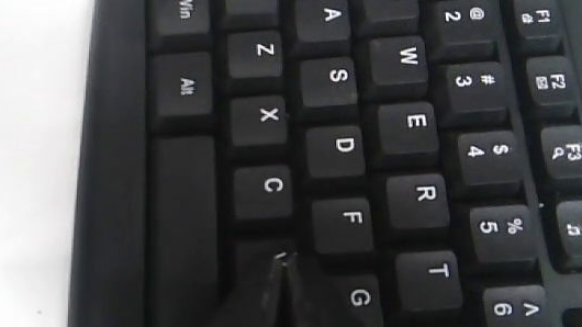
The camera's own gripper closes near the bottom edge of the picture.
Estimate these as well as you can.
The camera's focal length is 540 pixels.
lateral correction for the keyboard at [343, 145]: right
fingertips to the keyboard at [343, 145] along approach axis (millimetres): 31
